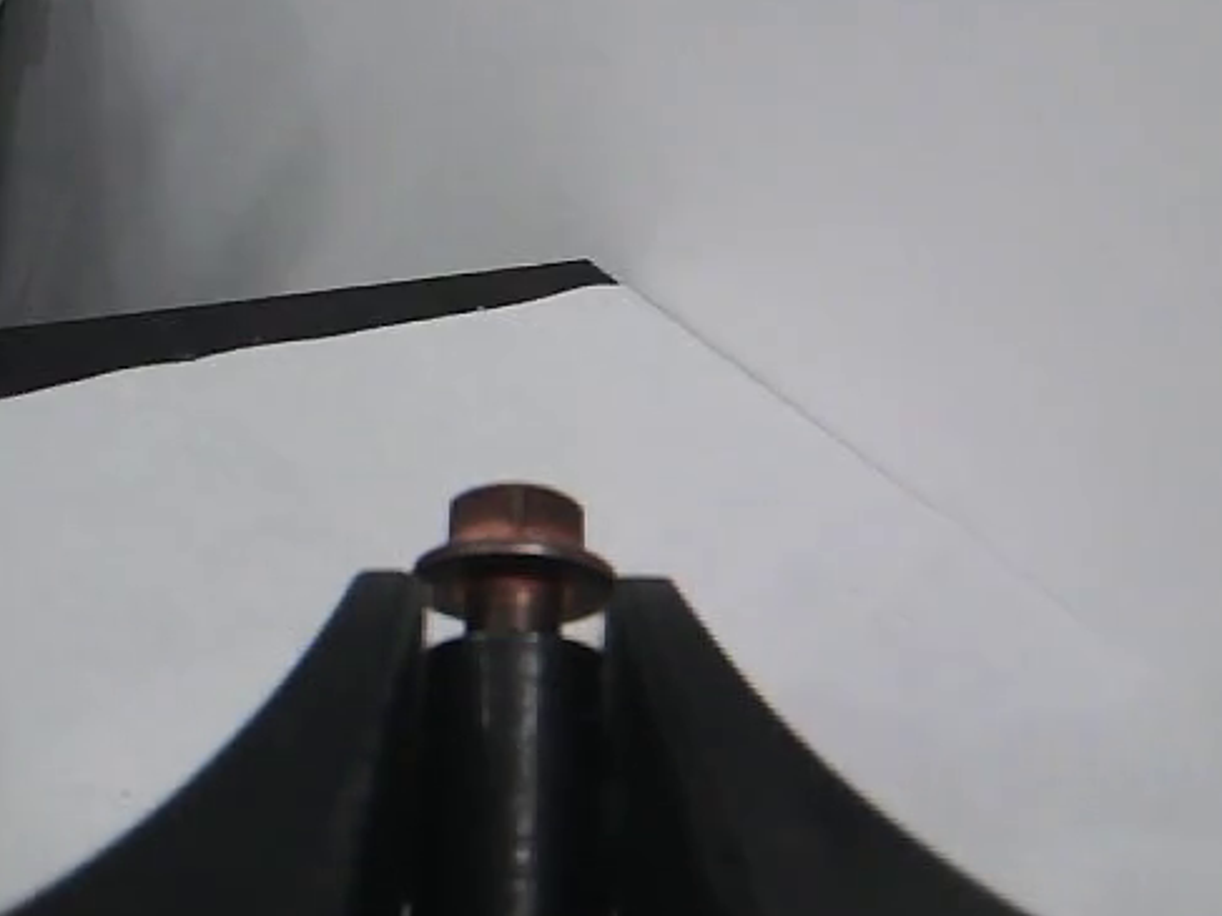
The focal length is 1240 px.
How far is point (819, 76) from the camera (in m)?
0.722
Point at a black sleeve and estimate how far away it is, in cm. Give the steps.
Location: (510, 789)
Edges: (420, 810), (603, 810)
Span in the image = 603 - 420 = 183 px
Physical span ≈ 1.6 cm
Depth = focal length × physical span / span in the image = 1240 × 1.6 / 183 = 10.8 cm
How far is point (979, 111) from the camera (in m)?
0.667
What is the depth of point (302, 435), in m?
0.549
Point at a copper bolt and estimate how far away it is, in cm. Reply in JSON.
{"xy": [515, 545], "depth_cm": 11.1}
